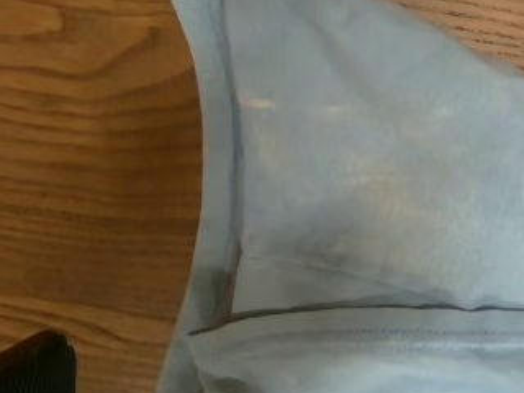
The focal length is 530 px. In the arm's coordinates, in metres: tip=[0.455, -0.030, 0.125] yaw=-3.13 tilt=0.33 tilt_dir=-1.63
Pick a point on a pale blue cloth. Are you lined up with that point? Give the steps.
Pale blue cloth: pixel (467, 223)
Spot straight below the gripper: (320, 216)
Offset right in the picture ~ 0.059 m
Offset up in the picture ~ -0.001 m
Picture right, in the arm's axes = (cos(yaw), sin(yaw)) = (cos(-3.13), sin(-3.13)) = (-1.000, -0.012)
Picture up, in the arm's axes = (-sin(yaw), cos(yaw)) = (0.012, -1.000)
Move = offset right * picture right + offset up * picture up = 0.059 * (-1.000, -0.012) + (-0.001) * (0.012, -1.000) = (-0.059, 0.000) m
Target = tip + move = (0.455, -0.030) + (-0.059, 0.000) = (0.396, -0.030) m
Length of the move = sqrt((-0.059)**2 + 0.000**2) = 0.059 m
Lined up (within 0.02 m)? 0.059 >= 0.02, so no
